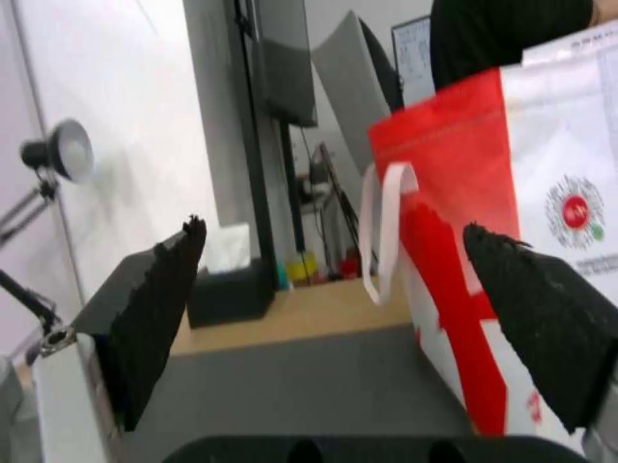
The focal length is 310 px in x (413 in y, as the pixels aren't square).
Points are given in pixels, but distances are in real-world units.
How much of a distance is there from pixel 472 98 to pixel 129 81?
3.154ft

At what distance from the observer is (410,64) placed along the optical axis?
2.519 meters

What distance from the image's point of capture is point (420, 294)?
1.210 ft

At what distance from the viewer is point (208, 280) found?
0.771m

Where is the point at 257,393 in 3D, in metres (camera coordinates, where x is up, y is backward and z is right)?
(-0.193, -0.501, -0.085)

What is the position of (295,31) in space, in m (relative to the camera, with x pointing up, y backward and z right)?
(0.605, -1.241, -0.057)

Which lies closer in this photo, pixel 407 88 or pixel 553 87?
pixel 553 87

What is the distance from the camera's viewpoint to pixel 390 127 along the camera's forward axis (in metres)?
0.329

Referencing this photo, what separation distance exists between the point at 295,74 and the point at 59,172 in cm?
75.7

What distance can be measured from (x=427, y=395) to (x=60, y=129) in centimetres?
91.6

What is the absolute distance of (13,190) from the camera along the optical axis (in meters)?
0.981

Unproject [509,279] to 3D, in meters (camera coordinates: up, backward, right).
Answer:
(-0.011, -0.100, 0.064)

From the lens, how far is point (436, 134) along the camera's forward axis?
0.292 metres

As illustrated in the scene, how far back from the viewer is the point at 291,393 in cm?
48.3

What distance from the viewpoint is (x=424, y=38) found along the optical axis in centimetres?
248.4

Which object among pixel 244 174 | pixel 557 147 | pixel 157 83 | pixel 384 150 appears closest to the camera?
pixel 557 147

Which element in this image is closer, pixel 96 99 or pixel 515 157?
pixel 515 157

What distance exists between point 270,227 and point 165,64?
18.74 inches

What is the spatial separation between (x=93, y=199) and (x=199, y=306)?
508mm

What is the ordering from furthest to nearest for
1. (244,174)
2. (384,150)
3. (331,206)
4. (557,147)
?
1. (331,206)
2. (244,174)
3. (384,150)
4. (557,147)

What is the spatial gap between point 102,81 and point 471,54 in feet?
3.776

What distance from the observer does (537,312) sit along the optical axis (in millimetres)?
90

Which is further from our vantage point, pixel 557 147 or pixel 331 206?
pixel 331 206
